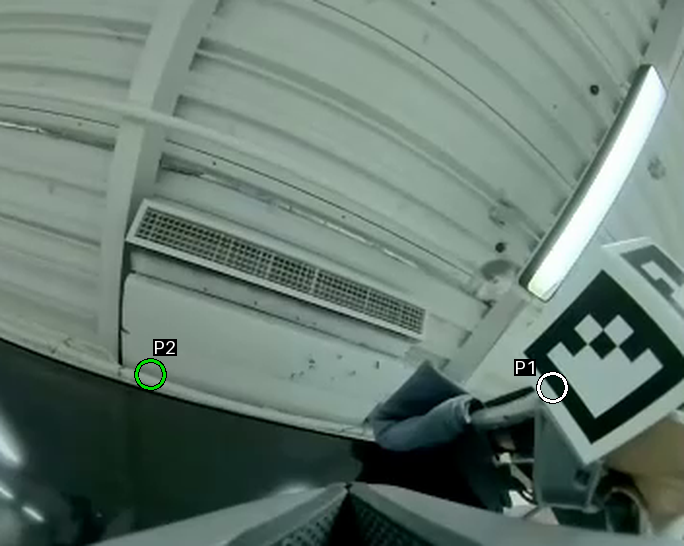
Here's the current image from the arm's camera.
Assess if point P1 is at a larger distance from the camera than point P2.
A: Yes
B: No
B: No
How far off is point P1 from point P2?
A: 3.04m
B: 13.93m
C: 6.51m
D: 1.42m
D: 1.42m
